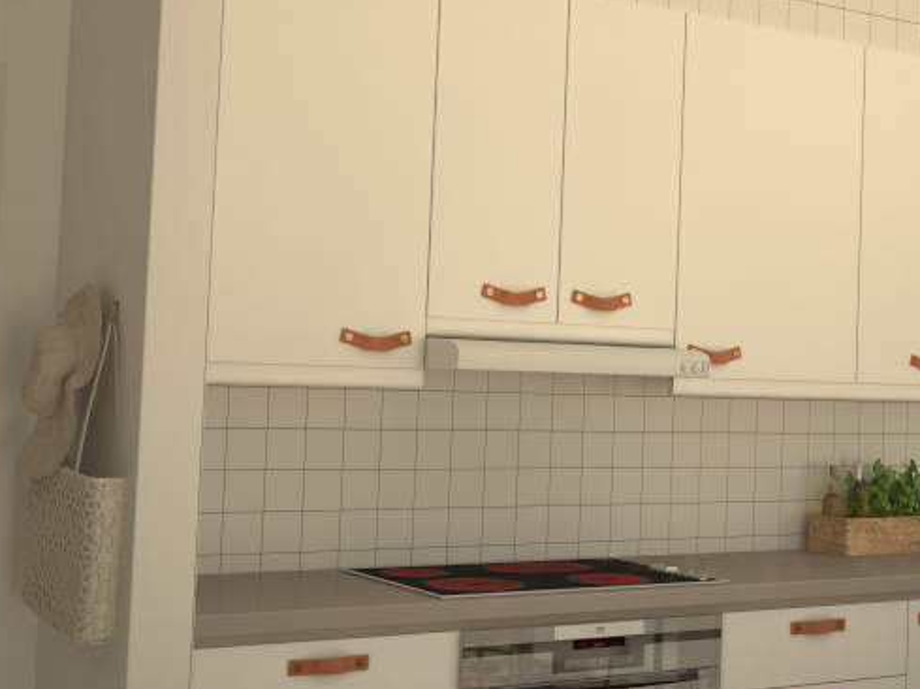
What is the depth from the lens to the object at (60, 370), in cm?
330.9
